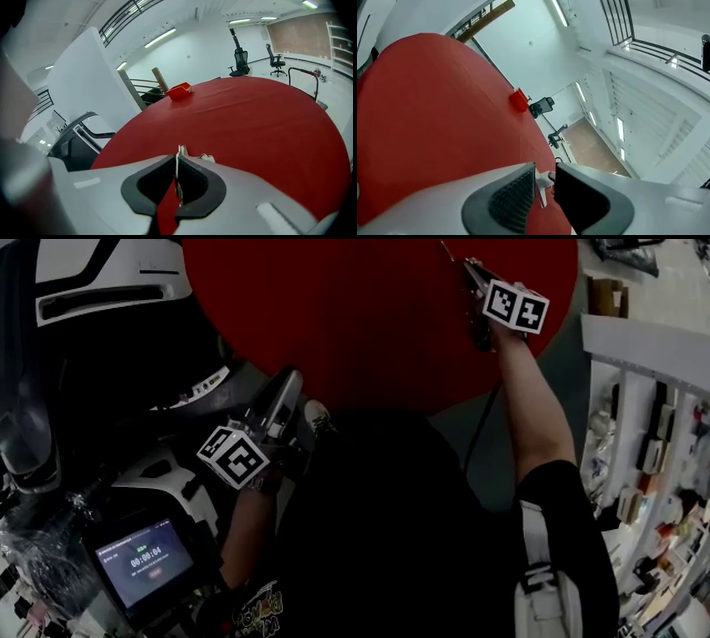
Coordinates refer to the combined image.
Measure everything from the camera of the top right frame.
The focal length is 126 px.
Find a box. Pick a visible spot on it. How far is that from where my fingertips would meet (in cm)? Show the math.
Where the fingertips would meet: at (555, 162), depth ~ 11.0 cm
Box: at (518, 100), depth ~ 75.5 cm
Forward = object depth - fingertip depth = 75.5 - 11.0 = 64.5 cm
Right of the fingertips ~ -17.4 cm
Down from the fingertips ~ -7.9 cm
Distance = sqrt(forward**2 + right**2 + down**2) = sqrt(64.5**2 + (-17.4)**2 + (-7.9)**2) = 67.3 cm
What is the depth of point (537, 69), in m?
3.894
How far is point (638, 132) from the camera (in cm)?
334.8
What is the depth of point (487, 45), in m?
3.076
